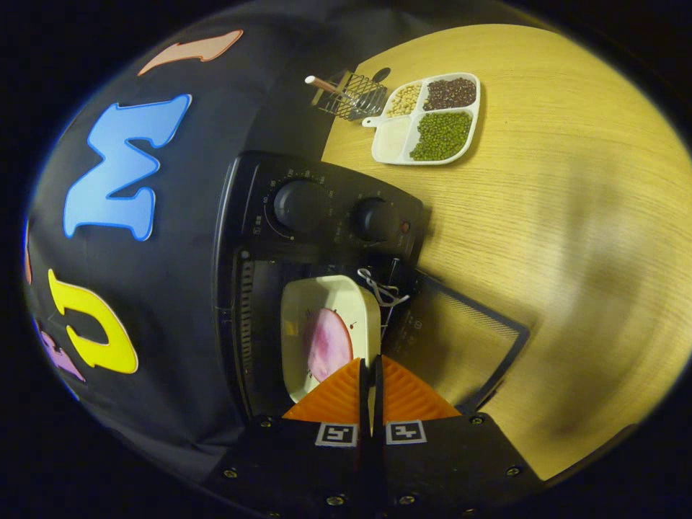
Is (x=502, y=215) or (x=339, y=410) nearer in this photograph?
(x=339, y=410)

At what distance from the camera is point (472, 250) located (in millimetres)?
189

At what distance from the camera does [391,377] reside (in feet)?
0.356

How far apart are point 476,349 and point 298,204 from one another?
19.4 cm

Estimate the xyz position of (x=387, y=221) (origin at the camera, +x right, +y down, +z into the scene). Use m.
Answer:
(0.033, -0.034, 0.178)

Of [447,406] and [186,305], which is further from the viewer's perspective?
[186,305]

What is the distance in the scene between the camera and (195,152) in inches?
12.27

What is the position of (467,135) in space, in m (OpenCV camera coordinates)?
(0.116, -0.142, 0.173)

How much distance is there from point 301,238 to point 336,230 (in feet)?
0.093

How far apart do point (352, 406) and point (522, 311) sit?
15.5cm

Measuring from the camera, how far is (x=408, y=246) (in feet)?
0.713

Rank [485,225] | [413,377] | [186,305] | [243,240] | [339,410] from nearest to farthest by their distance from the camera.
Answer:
[339,410], [413,377], [243,240], [485,225], [186,305]

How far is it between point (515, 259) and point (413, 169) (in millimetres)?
164

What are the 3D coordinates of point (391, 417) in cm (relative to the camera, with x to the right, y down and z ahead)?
(1.7, 7.4, 7.2)

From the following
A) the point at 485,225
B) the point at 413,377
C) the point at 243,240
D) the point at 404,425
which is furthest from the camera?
the point at 485,225

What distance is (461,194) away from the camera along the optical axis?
19.7cm

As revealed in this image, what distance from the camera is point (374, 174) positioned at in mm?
306

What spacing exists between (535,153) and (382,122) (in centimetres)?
21.9

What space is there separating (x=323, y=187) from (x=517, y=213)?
0.158 meters

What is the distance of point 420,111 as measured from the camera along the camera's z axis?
21.8 cm

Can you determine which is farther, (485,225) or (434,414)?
(485,225)

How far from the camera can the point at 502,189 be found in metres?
0.160

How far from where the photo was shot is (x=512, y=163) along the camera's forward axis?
0.147 m
